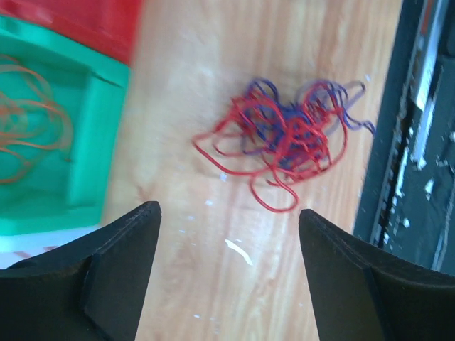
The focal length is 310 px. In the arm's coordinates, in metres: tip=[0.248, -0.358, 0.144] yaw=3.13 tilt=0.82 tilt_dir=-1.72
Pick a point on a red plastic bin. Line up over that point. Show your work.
Red plastic bin: pixel (97, 23)
Spot straight below the gripper: (211, 185)
Offset right in the image ≈ -0.078 m
Offset up in the image ≈ 0.112 m
Image right, in the arm's axes = (cos(yaw), sin(yaw)) = (cos(3.13), sin(3.13)) = (-1.000, 0.012)
Image up, in the arm's axes = (-sin(yaw), cos(yaw)) = (-0.012, -1.000)
Move = offset right × image right + offset up × image up = -0.078 × (-1.000, 0.012) + 0.112 × (-0.012, -1.000) = (0.077, -0.113) m
Target = tip + move = (0.248, -0.358) + (0.077, -0.113) = (0.325, -0.471) m
Length of the move = √(0.077² + (-0.113)²) = 0.137 m
Already lined up (within 0.02 m)? 0.137 ≥ 0.02, so no
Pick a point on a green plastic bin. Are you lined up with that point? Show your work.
Green plastic bin: pixel (52, 202)
Spot straight below the gripper: (211, 185)
Offset right in the image ≈ -0.118 m
Offset up in the image ≈ -0.008 m
Image right, in the arm's axes = (cos(yaw), sin(yaw)) = (cos(3.13), sin(3.13)) = (-1.000, 0.012)
Image up, in the arm's axes = (-sin(yaw), cos(yaw)) = (-0.012, -1.000)
Move = offset right × image right + offset up × image up = -0.118 × (-1.000, 0.012) + (-0.008) × (-0.012, -1.000) = (0.118, 0.007) m
Target = tip + move = (0.248, -0.358) + (0.118, 0.007) = (0.366, -0.351) m
Length of the move = √(0.118² + 0.007²) = 0.118 m
Lined up (within 0.02 m)? 0.118 ≥ 0.02, so no
